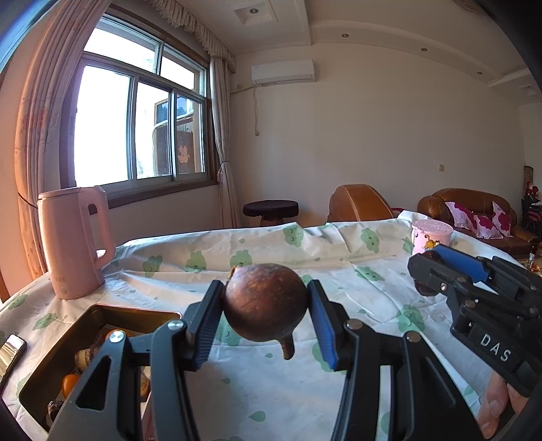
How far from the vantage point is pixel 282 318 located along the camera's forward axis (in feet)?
0.313

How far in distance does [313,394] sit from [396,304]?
0.592ft

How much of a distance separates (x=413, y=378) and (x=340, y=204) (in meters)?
1.697

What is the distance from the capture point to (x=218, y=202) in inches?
93.71

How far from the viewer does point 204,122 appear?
207.5 centimetres

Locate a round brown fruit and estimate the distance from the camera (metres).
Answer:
[265, 302], 0.096 metres

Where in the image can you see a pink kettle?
(72, 243)

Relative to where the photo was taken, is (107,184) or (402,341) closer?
(402,341)

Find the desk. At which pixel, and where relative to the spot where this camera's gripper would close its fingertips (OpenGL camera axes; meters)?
(271,390), offset (0.006, -0.112, -0.021)

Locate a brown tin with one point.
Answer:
[51, 372]

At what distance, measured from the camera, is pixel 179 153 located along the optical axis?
5.956 feet

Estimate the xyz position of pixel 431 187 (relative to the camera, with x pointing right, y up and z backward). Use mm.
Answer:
(2184, 593, -2024)

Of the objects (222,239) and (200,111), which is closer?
(222,239)

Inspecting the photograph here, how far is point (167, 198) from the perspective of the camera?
1554 mm

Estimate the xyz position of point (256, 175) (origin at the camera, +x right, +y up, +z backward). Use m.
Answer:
(-0.106, 0.713, -2.543)

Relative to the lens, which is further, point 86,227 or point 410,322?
point 86,227

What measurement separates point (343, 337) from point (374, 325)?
0.198 m

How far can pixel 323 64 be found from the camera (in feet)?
6.317

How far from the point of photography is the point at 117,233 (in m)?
1.074

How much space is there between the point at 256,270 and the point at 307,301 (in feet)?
0.107

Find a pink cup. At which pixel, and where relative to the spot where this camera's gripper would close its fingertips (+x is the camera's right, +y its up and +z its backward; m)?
(431, 237), offset (0.333, 0.024, -0.187)

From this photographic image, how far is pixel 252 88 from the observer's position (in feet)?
7.317
